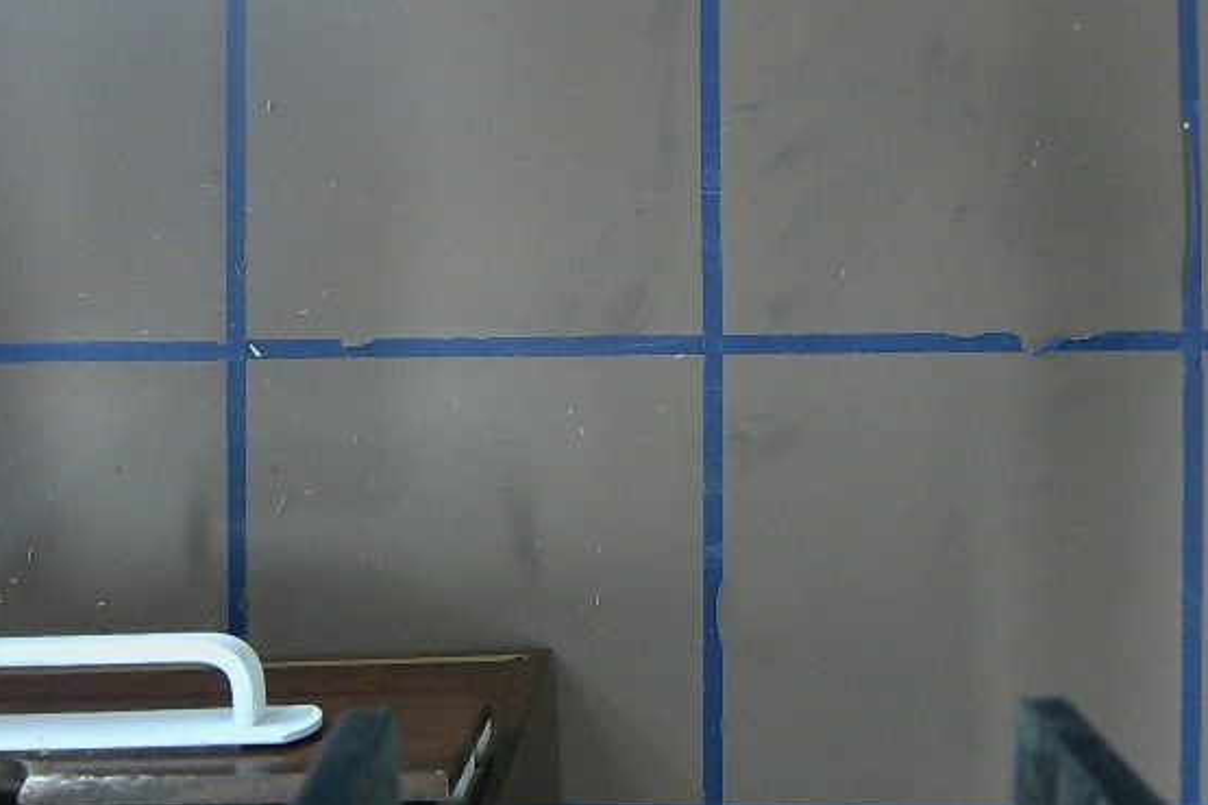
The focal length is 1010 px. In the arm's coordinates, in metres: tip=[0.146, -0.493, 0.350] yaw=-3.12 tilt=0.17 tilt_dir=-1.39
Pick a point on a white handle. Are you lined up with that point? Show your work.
White handle: pixel (257, 721)
Going straight down, the gripper lands at: (674, 521)
Gap right in the picture ≈ -0.164 m
Gap up in the picture ≈ -0.062 m
Picture right, in the arm's axes = (cos(yaw), sin(yaw)) = (cos(-3.12), sin(-3.12)) = (-1.000, -0.022)
Picture up, in the arm's axes = (-sin(yaw), cos(yaw)) = (0.022, -1.000)
Move = gap right · picture right + gap up · picture up = -0.164 · (-1.000, -0.022) + (-0.062) · (0.022, -1.000) = (0.163, 0.066) m
New position = tip + move = (0.146, -0.493) + (0.163, 0.066) = (0.309, -0.427) m
Distance to move = √(0.163² + 0.066²) = 0.176 m
Lined up (within 0.02 m)? 0.176 ≥ 0.02, so no
